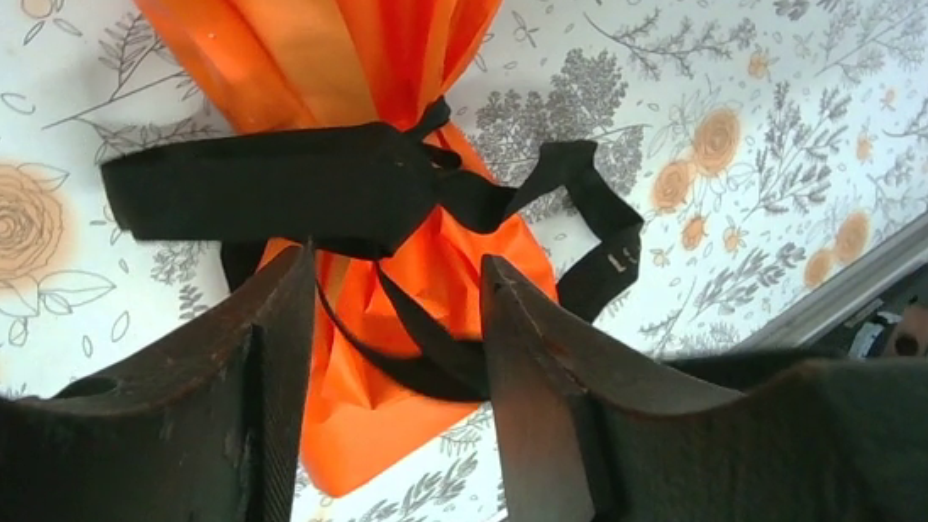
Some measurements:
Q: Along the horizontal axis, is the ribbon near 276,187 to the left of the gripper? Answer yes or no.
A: Yes
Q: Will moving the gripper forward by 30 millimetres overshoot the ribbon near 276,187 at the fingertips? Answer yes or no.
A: No
